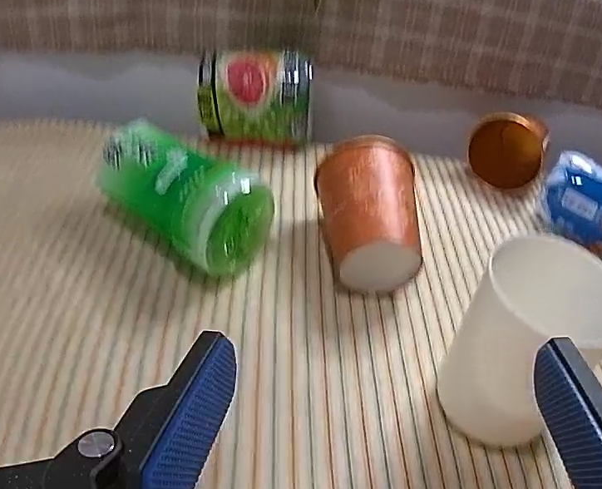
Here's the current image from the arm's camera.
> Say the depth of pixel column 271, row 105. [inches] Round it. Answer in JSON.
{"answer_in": 16}
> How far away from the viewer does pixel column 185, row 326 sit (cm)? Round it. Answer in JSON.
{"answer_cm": 29}
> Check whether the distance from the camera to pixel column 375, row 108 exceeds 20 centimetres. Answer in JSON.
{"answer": true}
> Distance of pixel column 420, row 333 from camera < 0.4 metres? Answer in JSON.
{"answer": true}
